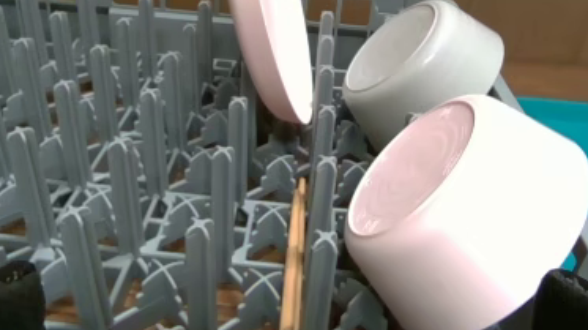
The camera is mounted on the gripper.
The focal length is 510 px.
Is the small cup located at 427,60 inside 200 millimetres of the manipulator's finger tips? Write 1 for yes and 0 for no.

0

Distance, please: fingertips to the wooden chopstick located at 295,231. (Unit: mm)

Around 212 millimetres

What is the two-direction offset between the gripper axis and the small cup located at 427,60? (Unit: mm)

Right by 85 millimetres; down by 42 millimetres

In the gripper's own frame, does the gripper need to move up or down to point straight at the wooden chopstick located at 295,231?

Down

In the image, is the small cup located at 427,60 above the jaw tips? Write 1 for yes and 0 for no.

1

